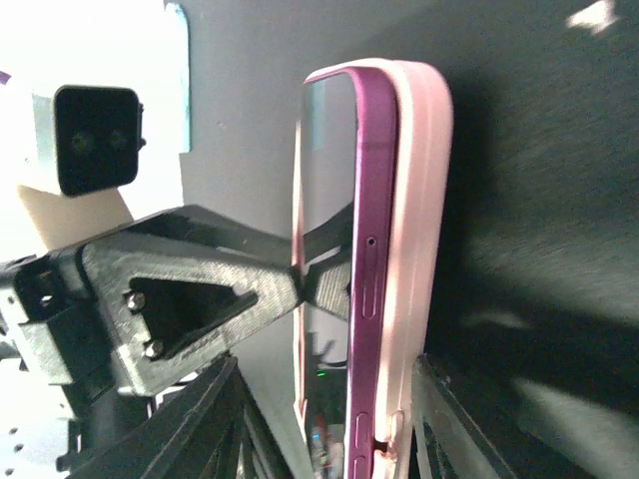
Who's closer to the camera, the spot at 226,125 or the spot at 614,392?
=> spot at 614,392
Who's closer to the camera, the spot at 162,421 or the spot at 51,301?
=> spot at 162,421
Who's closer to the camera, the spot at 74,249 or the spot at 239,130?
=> spot at 74,249
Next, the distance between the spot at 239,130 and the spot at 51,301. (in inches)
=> 6.3
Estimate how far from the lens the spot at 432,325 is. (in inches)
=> 4.2
